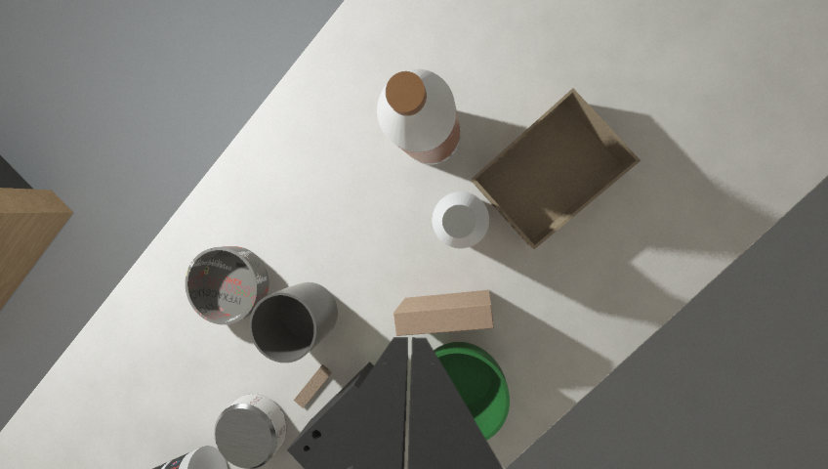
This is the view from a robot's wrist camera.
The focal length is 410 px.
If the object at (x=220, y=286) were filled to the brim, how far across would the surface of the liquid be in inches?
3.5 inches
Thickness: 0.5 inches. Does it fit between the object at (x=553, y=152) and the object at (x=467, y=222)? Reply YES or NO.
NO
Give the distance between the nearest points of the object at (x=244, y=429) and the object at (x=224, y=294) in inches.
4.0 inches
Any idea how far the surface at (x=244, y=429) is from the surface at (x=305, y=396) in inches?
3.2 inches
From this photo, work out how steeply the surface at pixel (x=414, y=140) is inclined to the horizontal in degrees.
59 degrees
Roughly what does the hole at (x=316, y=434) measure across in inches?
0.5 inches
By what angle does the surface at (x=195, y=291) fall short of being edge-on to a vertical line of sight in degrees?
2 degrees
